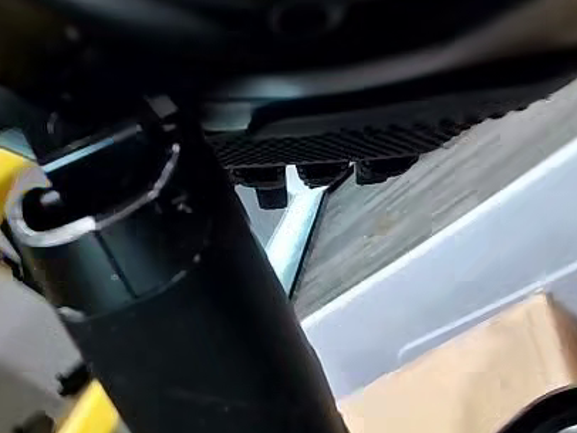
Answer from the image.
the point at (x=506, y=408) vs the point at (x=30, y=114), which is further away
The point at (x=506, y=408) is the more distant one.
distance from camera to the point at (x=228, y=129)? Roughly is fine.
Maybe 0.07 metres.
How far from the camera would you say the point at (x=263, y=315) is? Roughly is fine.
Estimated at 0.07 metres.
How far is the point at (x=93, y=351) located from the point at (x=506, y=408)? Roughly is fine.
My estimate is 0.29 metres.
